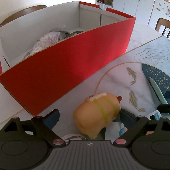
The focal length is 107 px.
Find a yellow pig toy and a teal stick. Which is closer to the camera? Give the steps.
Yellow pig toy: at (98, 112), depth ≈ 12.8 cm
Teal stick: at (157, 89), depth ≈ 20.0 cm
Comparison: 12.8 < 20.0
Answer: yellow pig toy
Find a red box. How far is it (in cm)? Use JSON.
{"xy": [62, 70], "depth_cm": 14.3}
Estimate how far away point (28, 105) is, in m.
0.135
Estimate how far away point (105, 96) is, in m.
0.144
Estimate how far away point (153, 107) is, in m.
0.185
